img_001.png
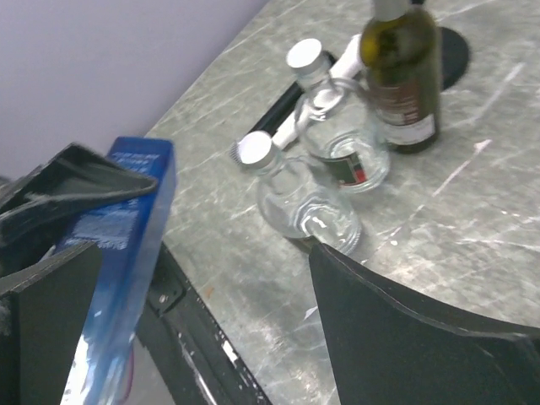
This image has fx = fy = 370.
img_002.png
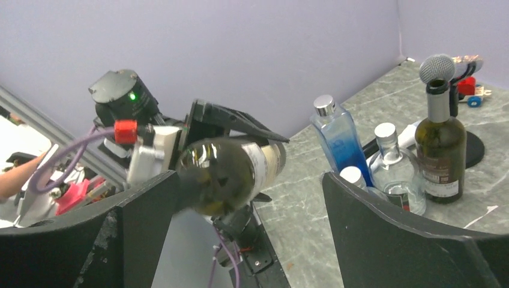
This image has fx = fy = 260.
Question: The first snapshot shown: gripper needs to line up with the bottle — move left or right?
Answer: right

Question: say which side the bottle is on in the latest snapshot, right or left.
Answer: right

